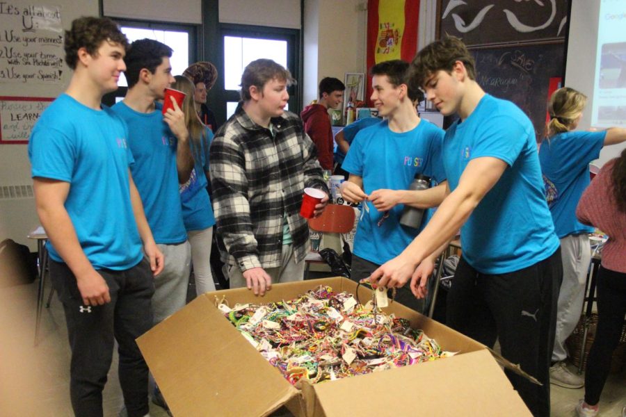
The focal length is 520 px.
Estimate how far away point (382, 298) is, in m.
1.498
